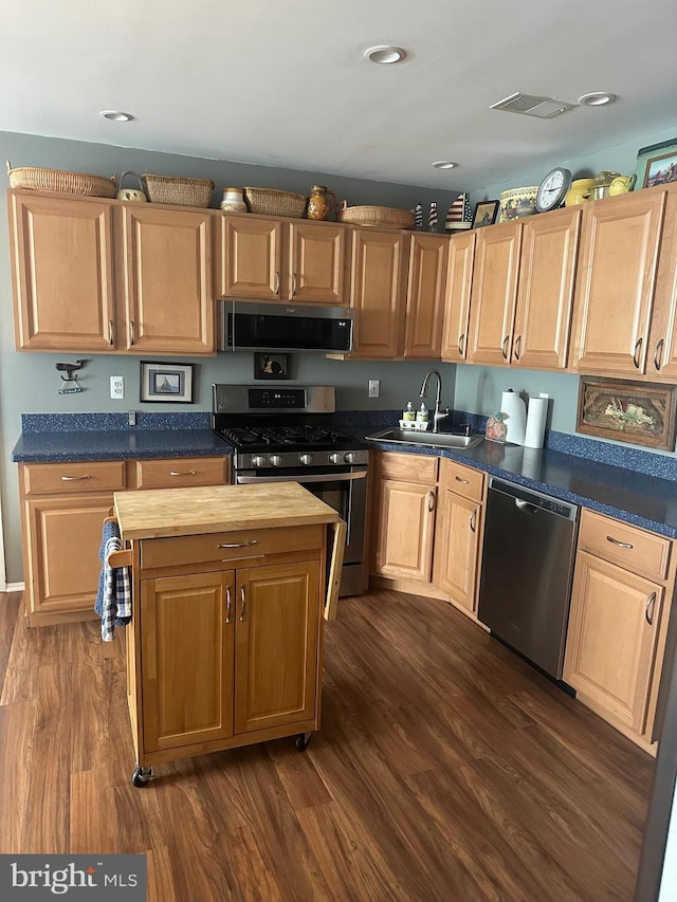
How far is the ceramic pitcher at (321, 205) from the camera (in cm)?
377.1
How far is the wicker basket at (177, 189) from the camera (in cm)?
344.3
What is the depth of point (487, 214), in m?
3.990
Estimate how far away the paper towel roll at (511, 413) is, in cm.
384.0
